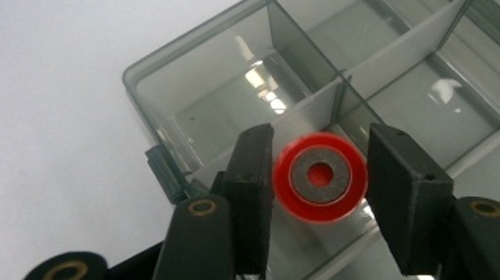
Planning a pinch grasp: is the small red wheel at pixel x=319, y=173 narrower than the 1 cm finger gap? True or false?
False
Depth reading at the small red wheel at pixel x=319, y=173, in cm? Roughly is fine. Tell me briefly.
The small red wheel at pixel x=319, y=173 has a depth from the camera of 9 cm.
